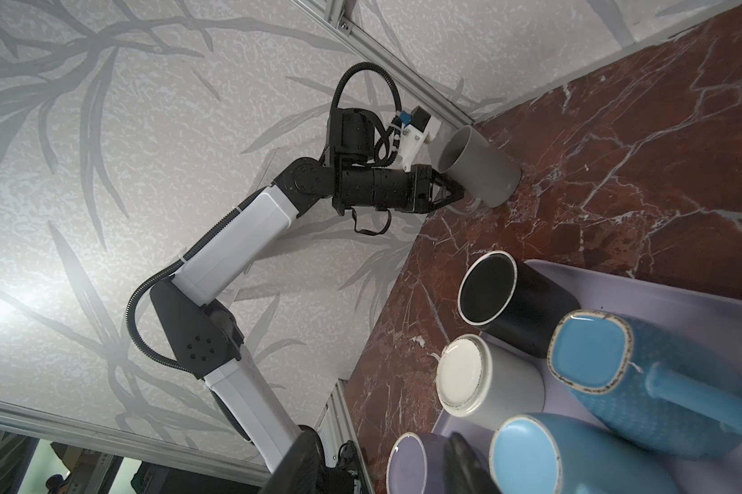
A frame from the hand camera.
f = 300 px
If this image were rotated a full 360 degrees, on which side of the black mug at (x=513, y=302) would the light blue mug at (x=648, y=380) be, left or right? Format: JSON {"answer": "right"}
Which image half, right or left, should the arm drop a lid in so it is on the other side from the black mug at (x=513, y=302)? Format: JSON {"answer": "left"}
